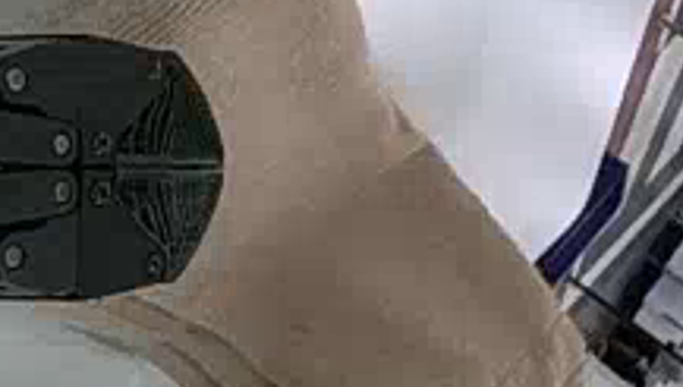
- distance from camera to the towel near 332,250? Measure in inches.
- Depth: 13.7 inches.
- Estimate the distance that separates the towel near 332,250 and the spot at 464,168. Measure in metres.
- 0.207 metres or so.
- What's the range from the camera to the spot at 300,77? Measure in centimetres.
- Somewhere near 28.8 centimetres.
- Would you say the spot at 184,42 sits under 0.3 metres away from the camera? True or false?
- true
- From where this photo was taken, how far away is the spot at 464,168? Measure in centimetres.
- Maybe 52.3 centimetres.
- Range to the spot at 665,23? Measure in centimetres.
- Approximately 314.5 centimetres.
